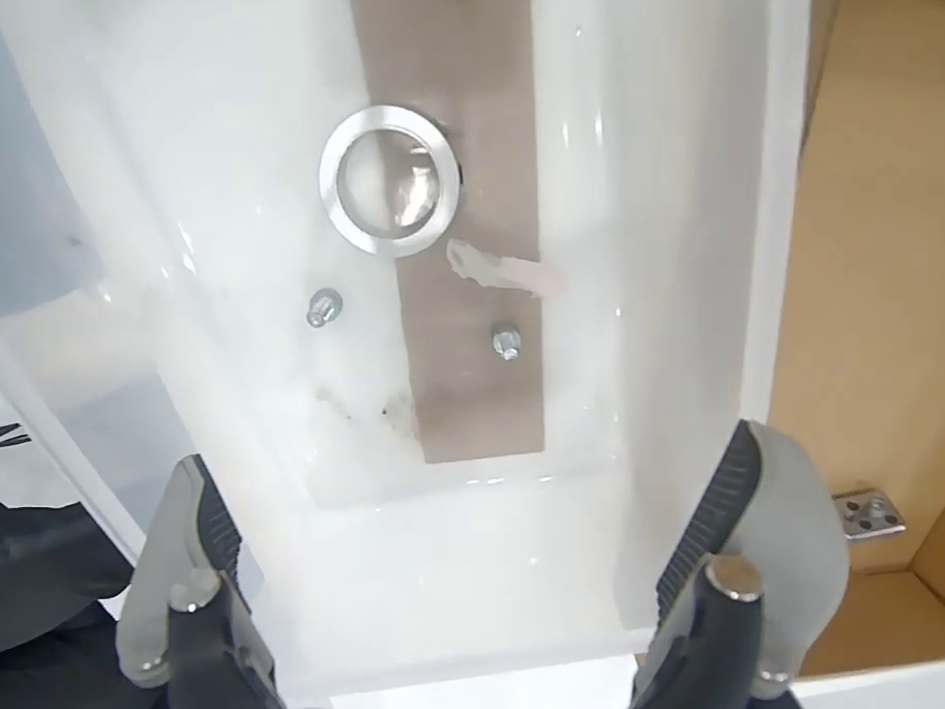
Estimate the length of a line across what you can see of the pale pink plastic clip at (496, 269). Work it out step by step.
Actual span ~ 4.9 cm
Edges: (447, 256), (560, 287)
Span in pixels = sqrt((560 - 447)**2 + (287 - 256)**2) = 117 px
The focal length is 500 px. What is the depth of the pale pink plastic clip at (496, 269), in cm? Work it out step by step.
Depth = focal length * actual span / span in pixels = 500 * 4.9 / 117 = 20.9 cm
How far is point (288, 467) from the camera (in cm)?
25.4
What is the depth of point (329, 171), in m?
0.17
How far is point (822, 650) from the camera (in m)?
0.27
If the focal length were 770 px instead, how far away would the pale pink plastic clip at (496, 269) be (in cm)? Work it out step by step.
Depth = focal length * actual span / span in pixels = 770 * 4.9 / 117 = 32.2 cm
